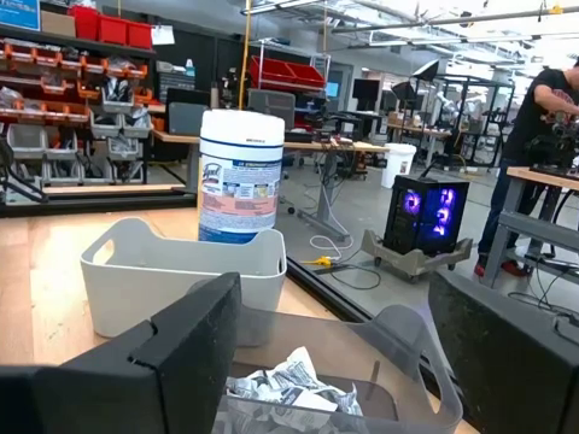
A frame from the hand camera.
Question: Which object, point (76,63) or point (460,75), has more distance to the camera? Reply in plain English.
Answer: point (460,75)

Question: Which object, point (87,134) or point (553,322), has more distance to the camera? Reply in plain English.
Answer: point (87,134)

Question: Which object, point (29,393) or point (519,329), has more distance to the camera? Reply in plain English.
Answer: point (519,329)

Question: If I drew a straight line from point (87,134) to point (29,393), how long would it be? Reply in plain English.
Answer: Close to 2.53 m.

